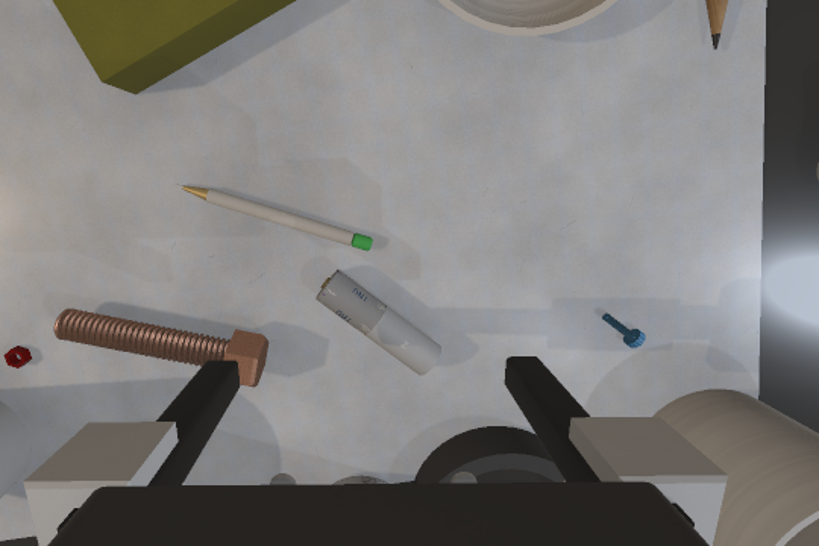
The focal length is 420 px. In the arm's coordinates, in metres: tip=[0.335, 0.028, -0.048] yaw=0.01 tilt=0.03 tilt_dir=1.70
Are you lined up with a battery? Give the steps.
Battery: pixel (379, 323)
Going straight down, the gripper lands at: (371, 330)
Gap right in the image ≈ 0.004 m
Gap up in the image ≈ 0.003 m
Image right, in the arm's axes = (cos(yaw), sin(yaw)) = (cos(0.01), sin(0.01)) = (1.000, 0.010)
Image up, in the arm's axes = (-sin(yaw), cos(yaw)) = (-0.010, 1.000)
Move = gap right × image right + gap up × image up = 0.004 × (1.000, 0.010) + 0.003 × (-0.010, 1.000) = (0.004, 0.003) m
Target = tip + move = (0.335, 0.028) + (0.004, 0.003) = (0.339, 0.031) m
Distance to move = √(0.004² + 0.003²) = 0.005 m
Lined up (within 0.02 m)? 0.005 < 0.02, so yes
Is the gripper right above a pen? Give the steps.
Pen: pixel (281, 217)
Going straight down, the gripper lands at: (371, 330)
Gap right in the image ≈ -0.042 m
Gap up in the image ≈ 0.052 m
Image right, in the arm's axes = (cos(yaw), sin(yaw)) = (cos(0.01), sin(0.01)) = (1.000, 0.010)
Image up, in the arm's axes = (-sin(yaw), cos(yaw)) = (-0.010, 1.000)
Move = gap right × image right + gap up × image up = -0.042 × (1.000, 0.010) + 0.052 × (-0.010, 1.000) = (-0.043, 0.052) m
Target = tip + move = (0.335, 0.028) + (-0.043, 0.052) = (0.292, 0.080) m
Distance to move = √((-0.043)² + 0.052²) = 0.067 m
Lined up (within 0.02 m)? 0.067 ≥ 0.02, so no
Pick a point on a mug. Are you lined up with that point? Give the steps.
Mug: pixel (768, 470)
Going straight down, the gripper lands at: (371, 330)
Gap right in the image ≈ 0.161 m
Gap up in the image ≈ -0.048 m
Image right, in the arm's axes = (cos(yaw), sin(yaw)) = (cos(0.01), sin(0.01)) = (1.000, 0.010)
Image up, in the arm's axes = (-sin(yaw), cos(yaw)) = (-0.010, 1.000)
Move = gap right × image right + gap up × image up = 0.161 × (1.000, 0.010) + (-0.048) × (-0.010, 1.000) = (0.161, -0.046) m
Target = tip + move = (0.335, 0.028) + (0.161, -0.046) = (0.496, -0.018) m
Distance to move = √(0.161² + (-0.046)²) = 0.167 m
Lined up (within 0.02 m)? 0.167 ≥ 0.02, so no
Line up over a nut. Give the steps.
Nut: pixel (14, 360)
Going straight down, the gripper lands at: (371, 330)
Gap right in the image ≈ -0.188 m
Gap up in the image ≈ -0.021 m
Image right, in the arm's axes = (cos(yaw), sin(yaw)) = (cos(0.01), sin(0.01)) = (1.000, 0.010)
Image up, in the arm's axes = (-sin(yaw), cos(yaw)) = (-0.010, 1.000)
Move = gap right × image right + gap up × image up = -0.188 × (1.000, 0.010) + (-0.021) × (-0.010, 1.000) = (-0.188, -0.023) m
Target = tip + move = (0.335, 0.028) + (-0.188, -0.023) = (0.147, 0.005) m
Distance to move = √((-0.188)² + (-0.023)²) = 0.189 m
Already lined up (within 0.02 m)? 0.189 ≥ 0.02, so no
